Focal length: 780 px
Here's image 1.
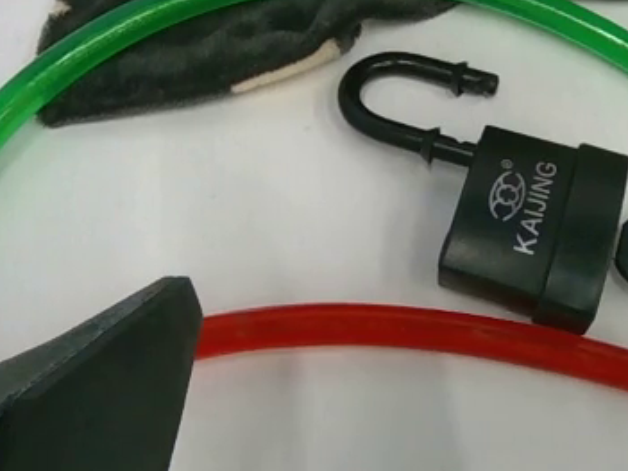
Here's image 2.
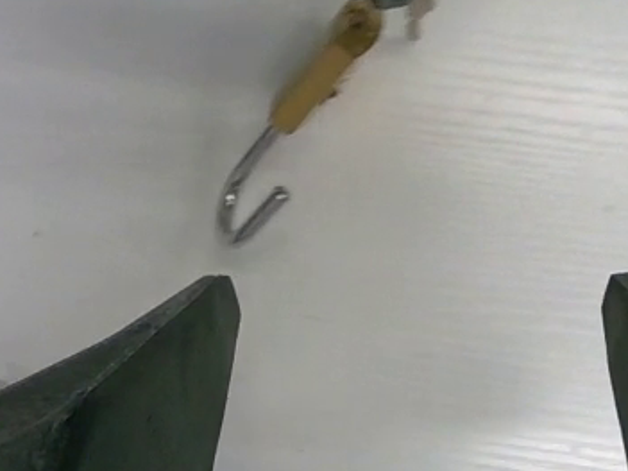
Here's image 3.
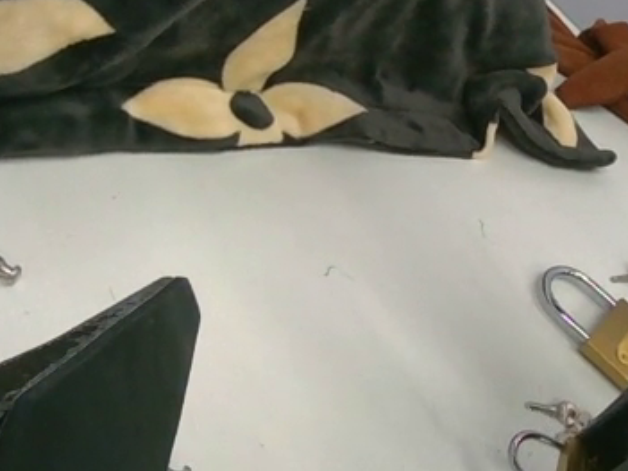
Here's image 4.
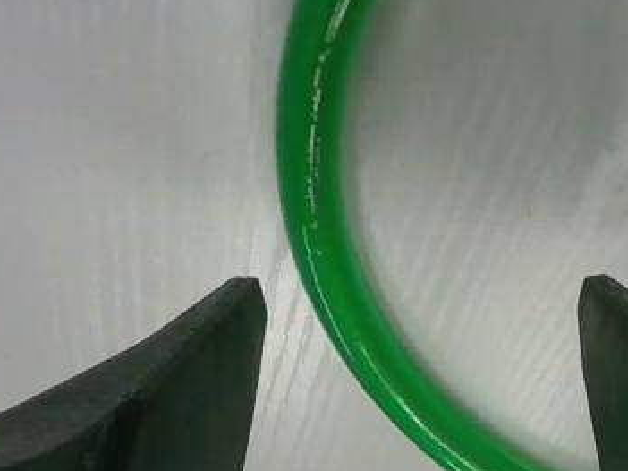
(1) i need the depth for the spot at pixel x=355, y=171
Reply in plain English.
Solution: Looks like 160 mm.
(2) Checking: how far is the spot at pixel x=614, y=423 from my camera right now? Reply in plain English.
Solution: I'd say 115 mm.
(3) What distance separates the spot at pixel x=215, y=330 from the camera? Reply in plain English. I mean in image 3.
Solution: That's 398 mm.
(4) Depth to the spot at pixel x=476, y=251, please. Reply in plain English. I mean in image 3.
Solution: Somewhere near 512 mm.
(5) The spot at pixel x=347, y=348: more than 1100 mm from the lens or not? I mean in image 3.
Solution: no
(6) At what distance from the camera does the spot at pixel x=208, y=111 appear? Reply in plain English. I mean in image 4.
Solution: It's 158 mm away.
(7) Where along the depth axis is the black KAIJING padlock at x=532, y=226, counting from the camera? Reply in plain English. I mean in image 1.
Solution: That's 218 mm.
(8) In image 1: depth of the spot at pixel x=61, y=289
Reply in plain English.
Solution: That's 249 mm.
